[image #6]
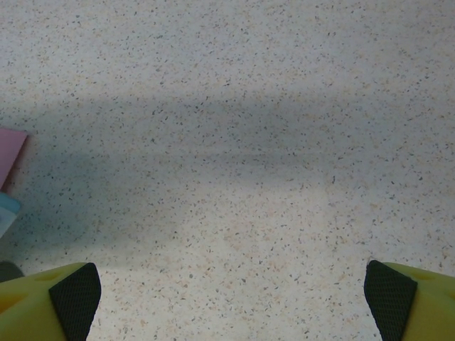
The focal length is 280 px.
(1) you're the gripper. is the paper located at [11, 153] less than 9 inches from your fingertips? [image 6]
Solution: Nope
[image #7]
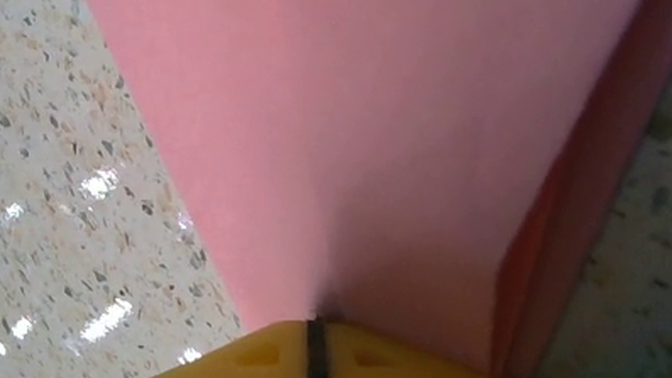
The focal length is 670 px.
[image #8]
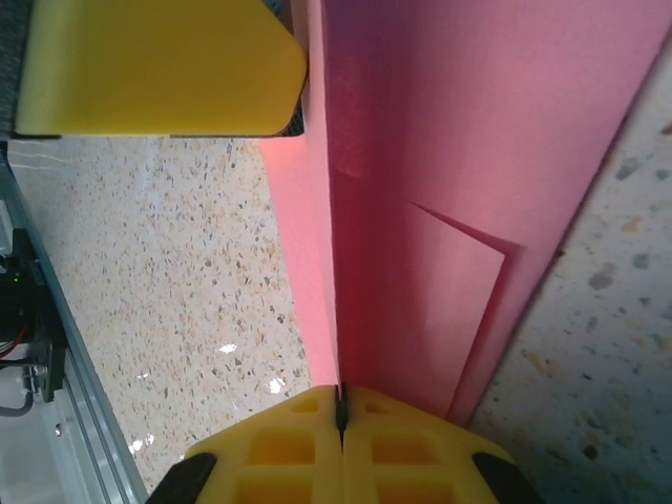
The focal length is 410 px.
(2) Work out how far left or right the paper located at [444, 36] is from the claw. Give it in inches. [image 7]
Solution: To be in line with the paper located at [444, 36], the fingertips should slide 0.5 inches to the right.
